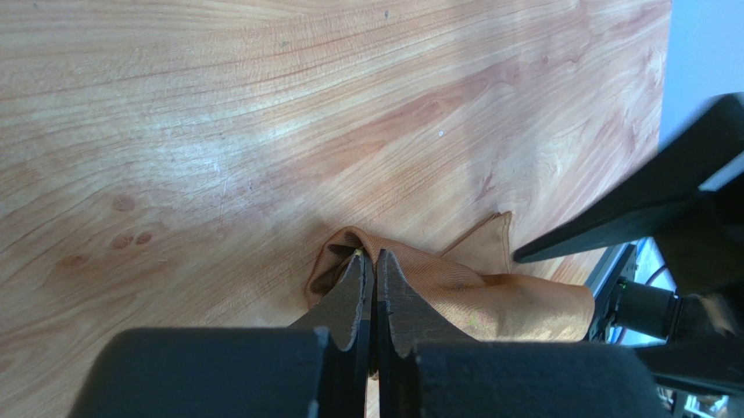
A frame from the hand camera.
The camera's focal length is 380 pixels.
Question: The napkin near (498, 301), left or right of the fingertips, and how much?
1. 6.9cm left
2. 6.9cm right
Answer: 2.

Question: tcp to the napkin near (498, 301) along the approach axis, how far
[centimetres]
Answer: 1.7cm

